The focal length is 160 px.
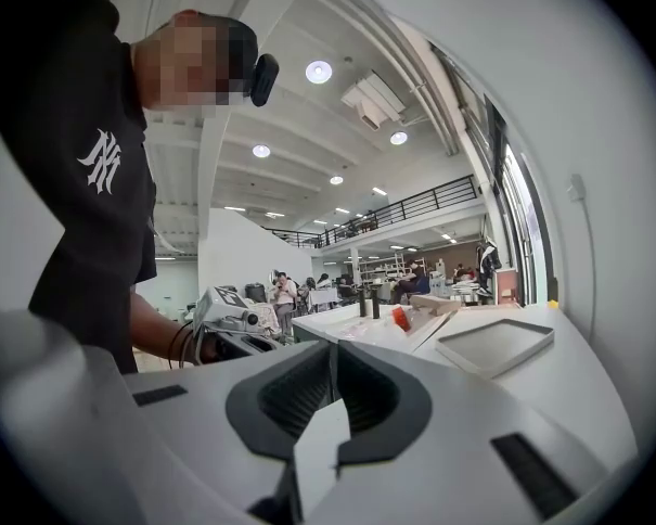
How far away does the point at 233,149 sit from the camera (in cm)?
383.7

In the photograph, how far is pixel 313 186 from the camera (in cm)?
633.0

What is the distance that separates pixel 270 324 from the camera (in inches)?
95.58

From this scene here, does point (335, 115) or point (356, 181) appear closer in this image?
point (335, 115)

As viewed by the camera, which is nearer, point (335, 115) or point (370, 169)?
point (335, 115)

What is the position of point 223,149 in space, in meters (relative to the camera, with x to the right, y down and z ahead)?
(-3.099, -3.321, 3.716)

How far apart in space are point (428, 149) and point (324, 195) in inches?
171.91

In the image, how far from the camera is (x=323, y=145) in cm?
450.8

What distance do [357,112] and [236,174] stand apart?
4.300 metres

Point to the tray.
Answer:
(496,344)

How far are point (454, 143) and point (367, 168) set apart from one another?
3.128m

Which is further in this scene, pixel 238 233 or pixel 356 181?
pixel 356 181

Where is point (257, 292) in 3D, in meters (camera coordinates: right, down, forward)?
(-1.982, 0.847, 4.349)

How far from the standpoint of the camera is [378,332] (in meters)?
0.754

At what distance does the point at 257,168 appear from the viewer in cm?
487.0

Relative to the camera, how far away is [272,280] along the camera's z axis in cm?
483.0

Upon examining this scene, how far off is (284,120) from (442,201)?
16.754 feet

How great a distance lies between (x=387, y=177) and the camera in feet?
16.846
